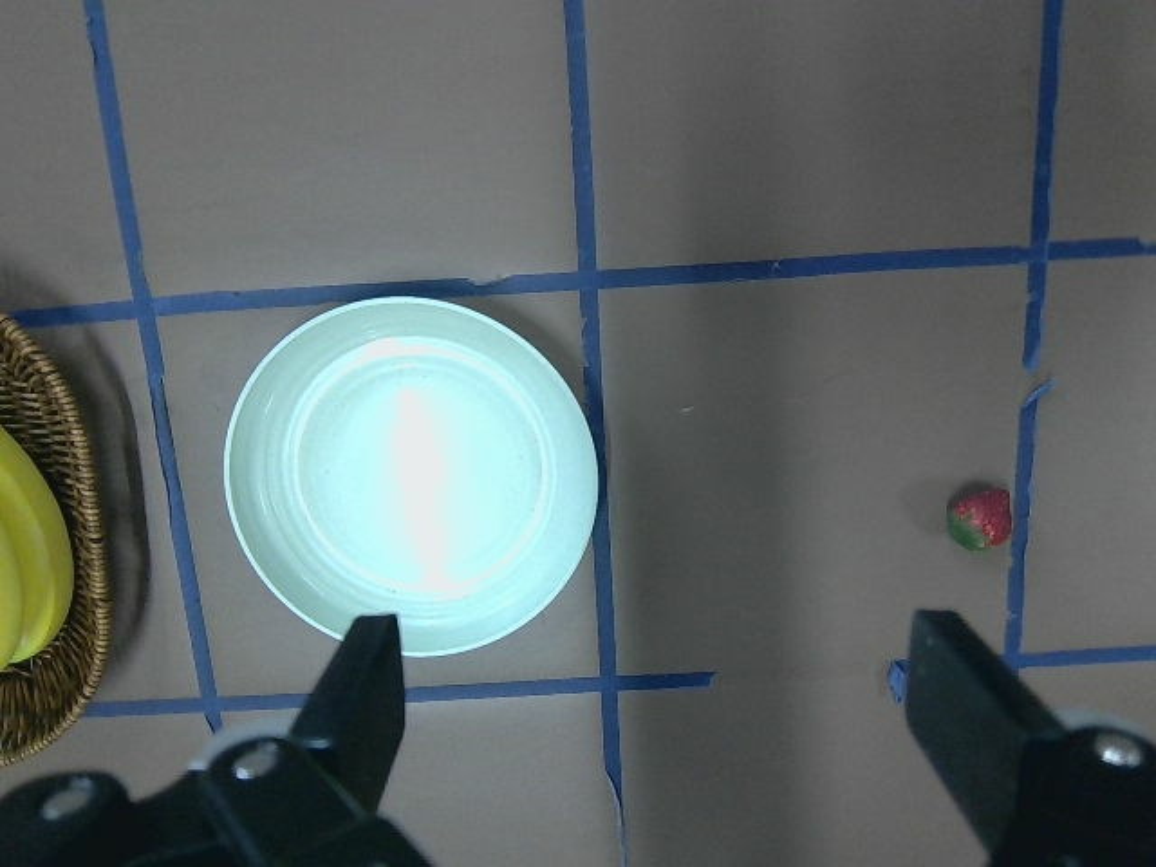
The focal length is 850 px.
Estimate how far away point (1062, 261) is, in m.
0.449
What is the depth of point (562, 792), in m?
0.519
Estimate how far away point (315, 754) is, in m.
0.109
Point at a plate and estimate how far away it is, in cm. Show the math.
Location: (410, 470)
Edge pixels: (228, 429), (591, 519)
Size in pixels = sqrt((591 - 228)^2 + (519 - 429)^2) = 374 px
Actual size: about 19.8 cm
Depth = focal length * actual size / size in pixels = 850 * 19.8 / 374 = 45.0 cm
